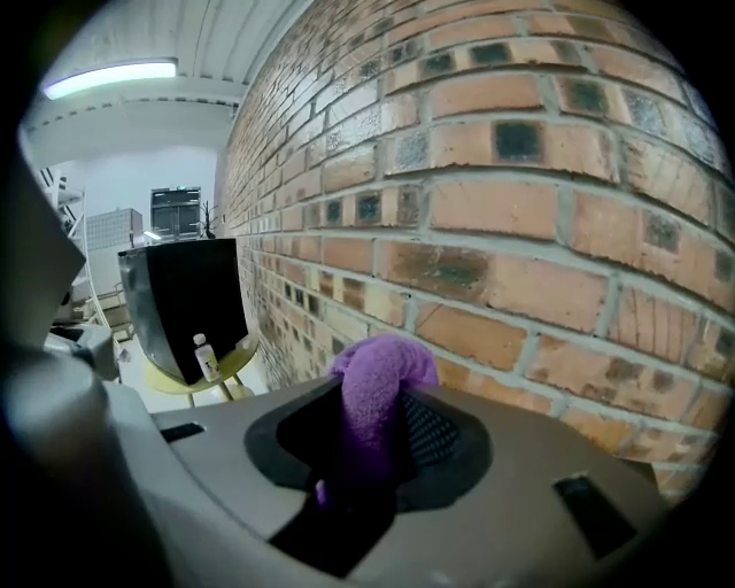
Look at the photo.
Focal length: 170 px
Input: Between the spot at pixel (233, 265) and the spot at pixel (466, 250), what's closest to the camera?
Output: The spot at pixel (466, 250).
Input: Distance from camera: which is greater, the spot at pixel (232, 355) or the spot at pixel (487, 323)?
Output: The spot at pixel (232, 355).
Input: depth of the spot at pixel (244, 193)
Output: 70.2 centimetres.
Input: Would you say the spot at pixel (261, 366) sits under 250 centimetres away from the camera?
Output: Yes.
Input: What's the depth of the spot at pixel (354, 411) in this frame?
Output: 7.9 centimetres.
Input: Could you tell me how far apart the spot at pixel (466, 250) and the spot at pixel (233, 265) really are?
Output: 83.6 centimetres.
